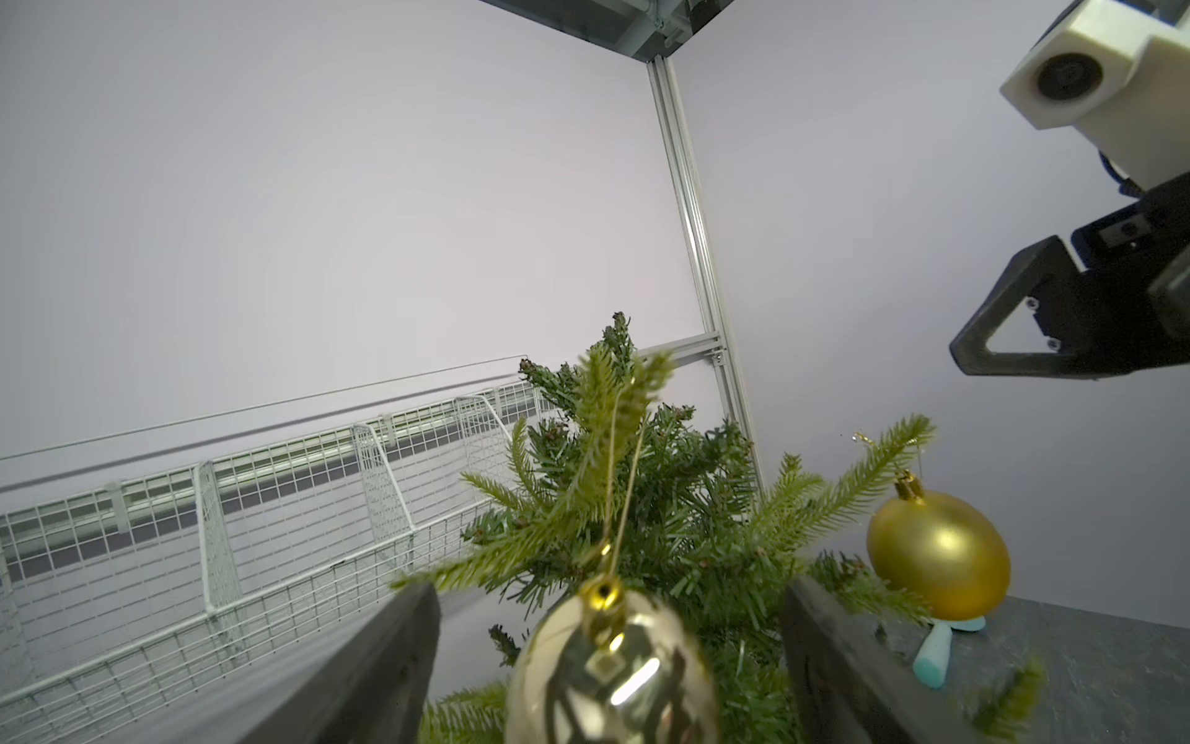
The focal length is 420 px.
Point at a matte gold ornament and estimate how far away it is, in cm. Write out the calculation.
Position in the image: (936, 546)
Edge pixels: (911, 591), (973, 508)
Span in the image = sqrt((973 - 911)^2 + (591 - 508)^2) = 104 px
Physical span: about 5.0 cm
Depth = focal length * physical span / span in the image = 420 * 5.0 / 104 = 20.2 cm
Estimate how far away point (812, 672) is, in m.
0.082
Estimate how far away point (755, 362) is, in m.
0.810
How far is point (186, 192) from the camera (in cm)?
38.0
